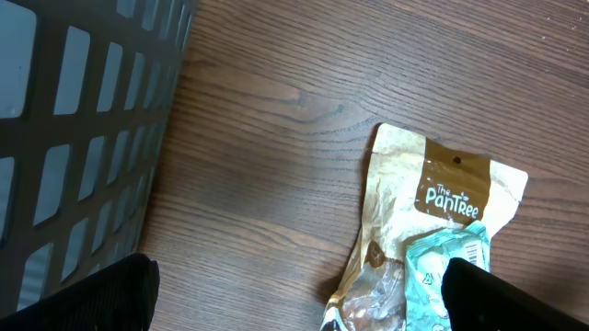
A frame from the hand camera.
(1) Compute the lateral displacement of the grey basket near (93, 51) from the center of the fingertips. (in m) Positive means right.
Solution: -0.074
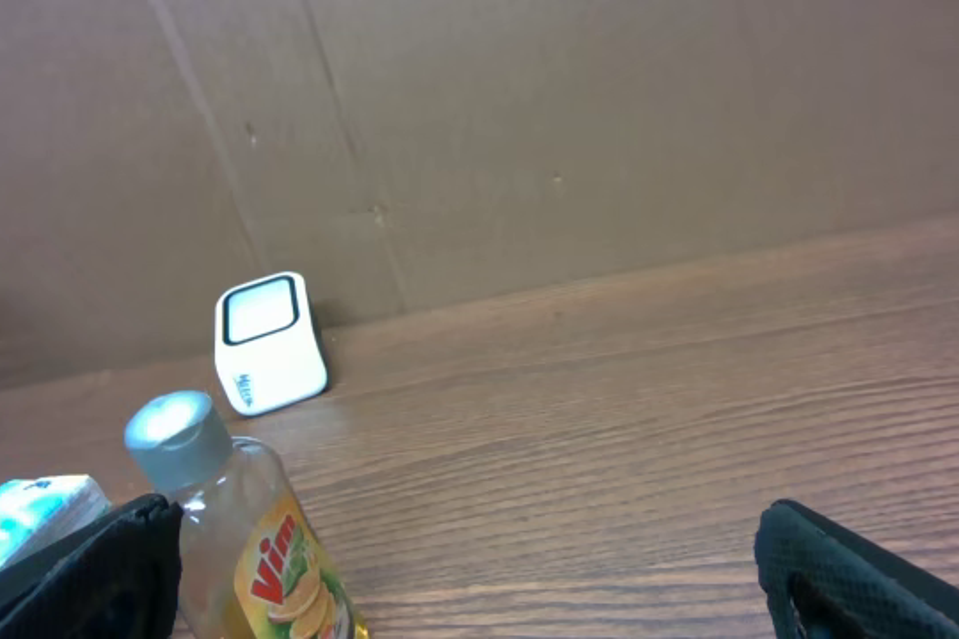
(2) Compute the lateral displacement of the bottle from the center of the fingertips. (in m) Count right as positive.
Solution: -0.086
